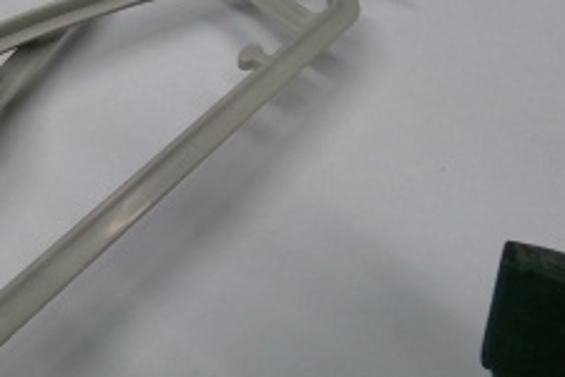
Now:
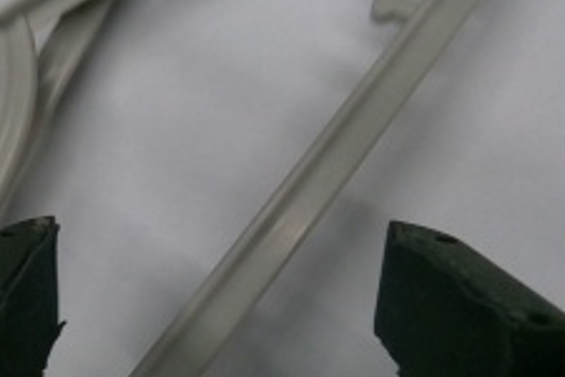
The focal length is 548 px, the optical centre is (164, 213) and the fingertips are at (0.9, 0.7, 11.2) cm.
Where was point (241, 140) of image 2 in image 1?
[140, 150]
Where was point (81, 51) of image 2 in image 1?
[30, 76]
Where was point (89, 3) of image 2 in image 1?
[42, 43]
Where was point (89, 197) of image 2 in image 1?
[19, 181]
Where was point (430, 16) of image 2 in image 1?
[275, 65]
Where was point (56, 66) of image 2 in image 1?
[5, 84]
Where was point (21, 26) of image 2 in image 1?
out of view
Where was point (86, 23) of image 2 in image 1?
[36, 57]
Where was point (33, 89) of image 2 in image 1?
out of view
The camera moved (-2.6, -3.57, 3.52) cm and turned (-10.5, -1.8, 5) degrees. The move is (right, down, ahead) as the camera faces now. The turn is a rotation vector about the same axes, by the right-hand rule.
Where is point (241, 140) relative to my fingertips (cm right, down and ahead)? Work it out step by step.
In image 1: (140, 150)
Lens distortion: small
With the camera's turn undone = (140, 150) rotated by (10.5, 1.8, -5) degrees = (147, 47)
Disparity in x = 147 - 241 = -94 px
Pixels from centre = 147 - 164 = -17 px
Depth = (focal length * move right - pixels from centre * move ahead) / disparity = (548 * (-2.6) - (-17) * 3.52) / (-94) = (-1424.8 - (-59.84)) / (-94) = -1364.96 / (-94) = 14.5 cm
Right of the camera = (x - centre x) * depth / focal length = (241 - 164) * 14.5 / 548 = 2.0 cm
Down from the camera = (y - centre y) * depth / focal length = (140 - 213) * 14.5 / 548 = -1.9 cm
From the fingertips = (right, down, depth) - fingertips = (2.0, -1.9, 14.5) - (0.9, 0.7, 11.2) = (1.1, -2.6, 3.3) cm
Between the fingers? no
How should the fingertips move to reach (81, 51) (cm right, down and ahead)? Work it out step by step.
In image 1: (30, 76)
Lens distortion: small
With the camera's turn undone = (30, 76) rotated by (10.5, 1.8, -5) degrees = (24, -23)
Disparity in y = -23 - 51 = -74 px
Pixels from centre = -23 - 213 = -236 px
Depth = (focal length * move down - pixels from centre * move ahead) / disparity = (548 * (-3.57) - (-236) * 3.52) / (-74) = (-1956.36 - (-830.72)) / (-74) = -1125.64 / (-74) = 15.2 cm
Right of the camera = (x - centre x) * depth / focal length = (81 - 164) * 15.2 / 548 = -2.3 cm
Down from the camera = (y - centre y) * depth / focal length = (51 - 213) * 15.2 / 548 = -4.5 cm
From the fingertips = (right, down, depth) - fingertips = (-2.3, -4.5, 15.2) - (0.9, 0.7, 11.2) = (-3.2, -5.2, 4.0) cm
Between the fingers? no
